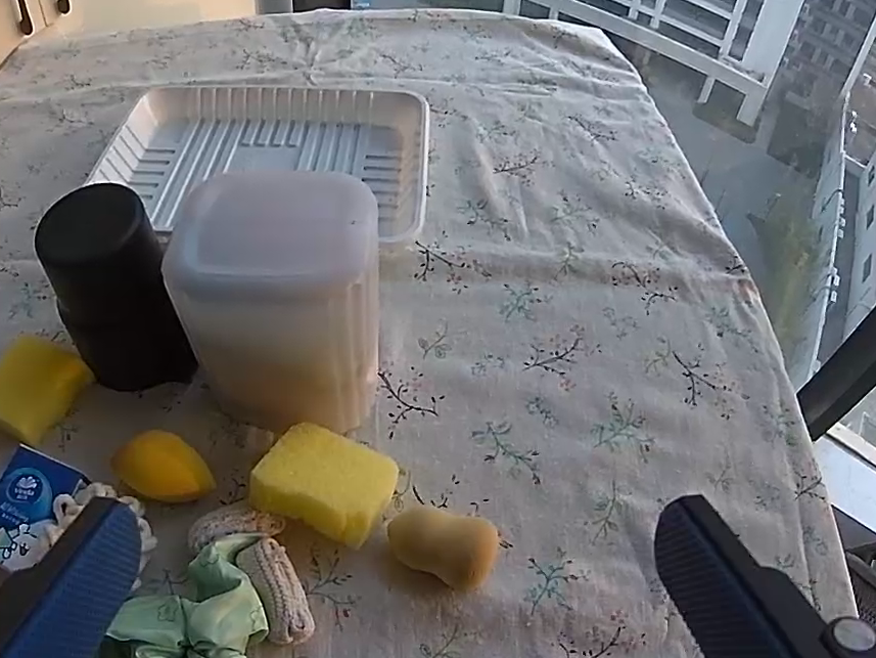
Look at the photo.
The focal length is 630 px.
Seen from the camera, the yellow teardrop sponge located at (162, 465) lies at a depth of 327 mm.
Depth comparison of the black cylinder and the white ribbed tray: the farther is the white ribbed tray.
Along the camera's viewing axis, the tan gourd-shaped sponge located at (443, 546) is 305 mm out.
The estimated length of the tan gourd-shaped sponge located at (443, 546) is 59 mm.
